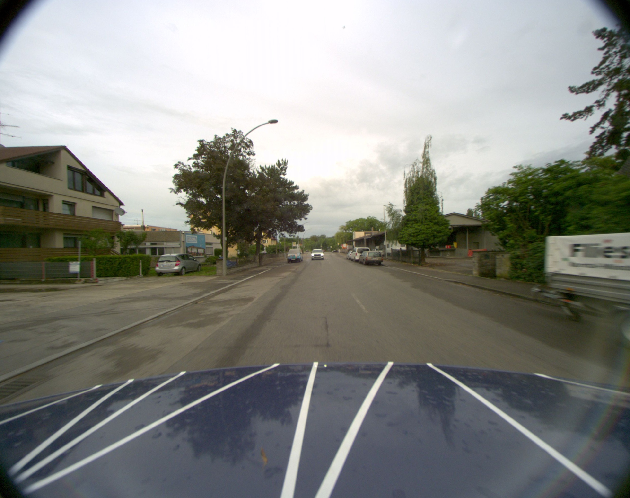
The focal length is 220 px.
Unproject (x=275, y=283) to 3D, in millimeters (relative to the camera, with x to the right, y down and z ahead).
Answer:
(-2070, 1661, 11338)

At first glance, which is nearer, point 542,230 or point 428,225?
point 542,230

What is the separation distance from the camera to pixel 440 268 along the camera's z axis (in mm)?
16945

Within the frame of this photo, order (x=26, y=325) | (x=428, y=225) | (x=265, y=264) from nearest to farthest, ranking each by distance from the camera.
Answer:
(x=26, y=325) < (x=428, y=225) < (x=265, y=264)

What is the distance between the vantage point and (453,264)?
2017 cm

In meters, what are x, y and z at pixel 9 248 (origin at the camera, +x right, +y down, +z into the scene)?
(-21.72, -0.19, 15.65)

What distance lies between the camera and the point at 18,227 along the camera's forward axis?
1518cm

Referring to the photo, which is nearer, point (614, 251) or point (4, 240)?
point (614, 251)

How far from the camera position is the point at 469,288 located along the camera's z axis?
934 centimetres

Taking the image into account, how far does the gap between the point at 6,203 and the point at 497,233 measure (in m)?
32.2

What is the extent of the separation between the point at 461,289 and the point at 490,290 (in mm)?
1038

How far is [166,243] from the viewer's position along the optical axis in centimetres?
2801

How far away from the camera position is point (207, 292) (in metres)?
9.43

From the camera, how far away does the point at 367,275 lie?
13839 millimetres

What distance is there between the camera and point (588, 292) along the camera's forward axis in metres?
3.75

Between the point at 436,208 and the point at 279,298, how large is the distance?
17.0 meters

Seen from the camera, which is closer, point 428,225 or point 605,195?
point 605,195

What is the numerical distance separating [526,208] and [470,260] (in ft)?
59.9

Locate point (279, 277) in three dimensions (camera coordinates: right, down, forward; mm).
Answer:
(-2318, 1630, 13828)

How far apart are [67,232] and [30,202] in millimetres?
2962

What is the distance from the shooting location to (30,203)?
16.9 metres

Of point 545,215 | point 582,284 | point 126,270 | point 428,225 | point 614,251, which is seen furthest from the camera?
point 428,225

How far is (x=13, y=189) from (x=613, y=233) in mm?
30336
